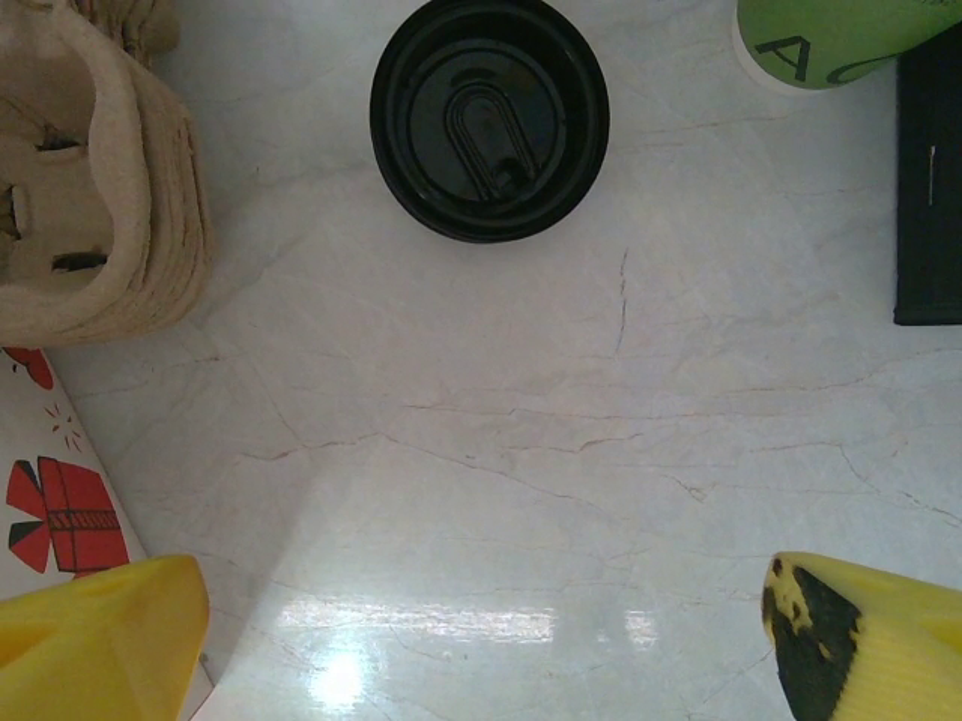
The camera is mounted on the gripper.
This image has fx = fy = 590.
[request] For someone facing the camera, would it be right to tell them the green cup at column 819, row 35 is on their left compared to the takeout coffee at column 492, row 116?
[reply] yes
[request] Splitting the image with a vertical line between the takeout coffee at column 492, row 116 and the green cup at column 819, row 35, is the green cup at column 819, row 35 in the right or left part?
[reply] right
